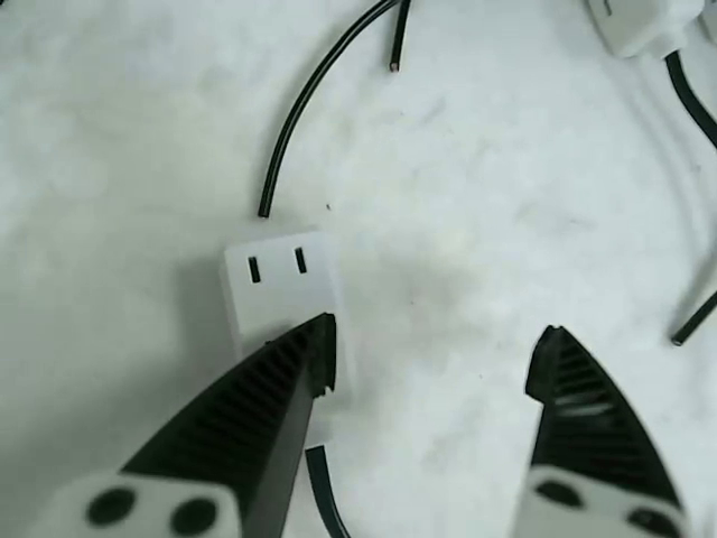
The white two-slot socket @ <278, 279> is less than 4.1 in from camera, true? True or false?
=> false
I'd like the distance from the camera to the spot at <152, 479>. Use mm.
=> 79 mm
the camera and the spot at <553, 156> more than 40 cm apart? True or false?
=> false
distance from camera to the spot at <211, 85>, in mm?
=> 164 mm
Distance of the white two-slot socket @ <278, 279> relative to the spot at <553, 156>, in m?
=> 0.108 m
